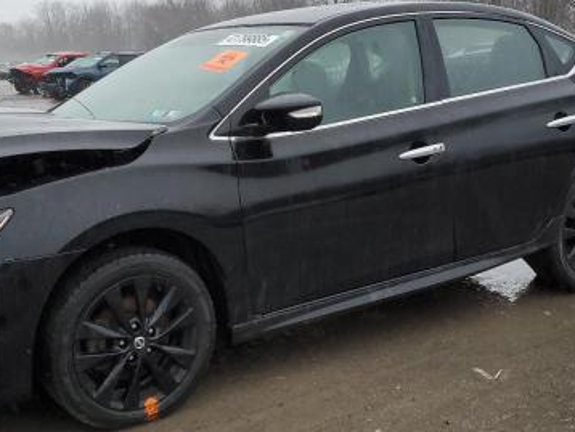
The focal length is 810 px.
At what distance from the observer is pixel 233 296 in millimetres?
3515

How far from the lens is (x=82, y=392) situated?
125 inches

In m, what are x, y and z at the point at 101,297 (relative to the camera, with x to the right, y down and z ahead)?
(-0.73, 0.32, 3.16)

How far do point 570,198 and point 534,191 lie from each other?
1.27 feet

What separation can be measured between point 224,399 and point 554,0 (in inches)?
2617

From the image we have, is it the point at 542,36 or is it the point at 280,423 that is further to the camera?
the point at 542,36

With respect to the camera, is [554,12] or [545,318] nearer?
[545,318]

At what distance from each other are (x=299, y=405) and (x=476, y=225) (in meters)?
1.42

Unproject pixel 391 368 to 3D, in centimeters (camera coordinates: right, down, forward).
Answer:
(50, 74, 397)

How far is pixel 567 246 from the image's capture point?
16.2ft

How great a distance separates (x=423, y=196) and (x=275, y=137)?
889 millimetres

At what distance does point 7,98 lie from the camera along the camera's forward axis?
33556mm

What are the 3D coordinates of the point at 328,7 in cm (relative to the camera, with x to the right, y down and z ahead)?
(22, -113, 434)

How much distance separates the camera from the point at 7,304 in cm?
295

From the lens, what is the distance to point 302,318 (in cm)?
371

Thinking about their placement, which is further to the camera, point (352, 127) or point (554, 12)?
point (554, 12)

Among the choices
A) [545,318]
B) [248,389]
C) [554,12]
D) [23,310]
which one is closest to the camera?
[23,310]

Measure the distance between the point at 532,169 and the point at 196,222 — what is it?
6.92ft

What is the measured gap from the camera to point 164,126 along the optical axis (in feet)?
11.5

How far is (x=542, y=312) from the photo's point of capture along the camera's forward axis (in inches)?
187

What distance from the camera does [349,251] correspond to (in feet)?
12.5

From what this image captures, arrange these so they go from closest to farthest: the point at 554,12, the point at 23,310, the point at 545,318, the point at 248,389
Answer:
the point at 23,310 < the point at 248,389 < the point at 545,318 < the point at 554,12

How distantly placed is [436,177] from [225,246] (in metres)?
1.23
